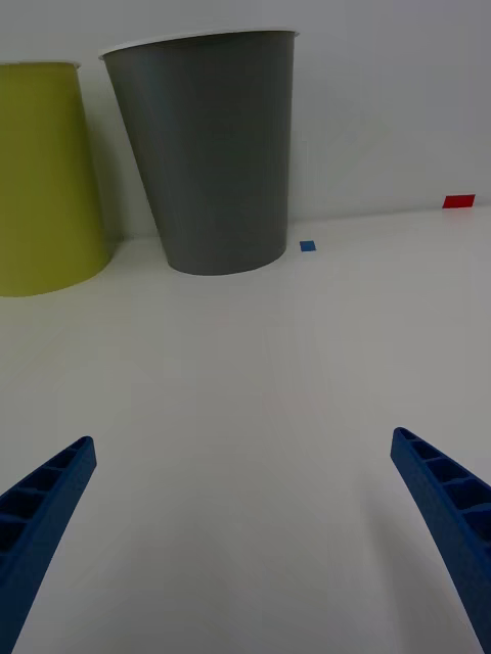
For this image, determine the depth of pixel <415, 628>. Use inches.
Depth: 6.1 in.
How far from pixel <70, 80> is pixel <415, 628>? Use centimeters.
Somewhere around 51.7 cm.
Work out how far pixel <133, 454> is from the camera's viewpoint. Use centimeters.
It's about 24.6 cm away.
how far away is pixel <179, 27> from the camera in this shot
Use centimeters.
Maybe 48.0 cm.
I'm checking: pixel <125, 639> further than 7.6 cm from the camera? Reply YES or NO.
YES
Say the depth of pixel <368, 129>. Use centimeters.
Maybe 54.6 cm.
